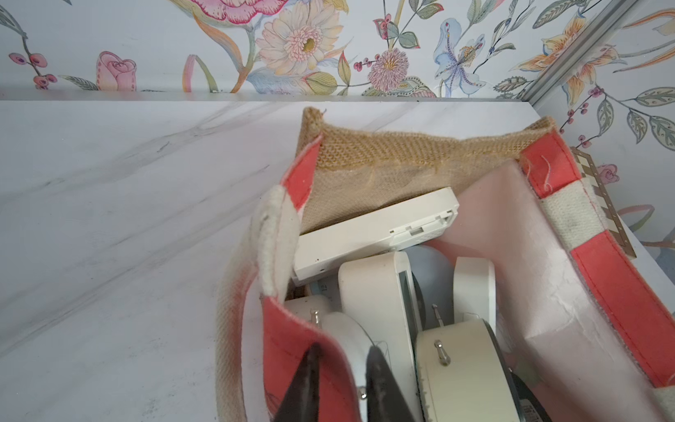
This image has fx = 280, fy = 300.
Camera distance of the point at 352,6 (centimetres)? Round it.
42 cm
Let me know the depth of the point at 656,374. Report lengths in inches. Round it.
6 in
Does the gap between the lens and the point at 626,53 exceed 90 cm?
No
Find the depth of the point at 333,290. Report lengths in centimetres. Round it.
23 cm
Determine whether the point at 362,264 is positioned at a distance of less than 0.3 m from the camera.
Yes
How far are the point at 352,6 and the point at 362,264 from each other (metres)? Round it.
0.40 m
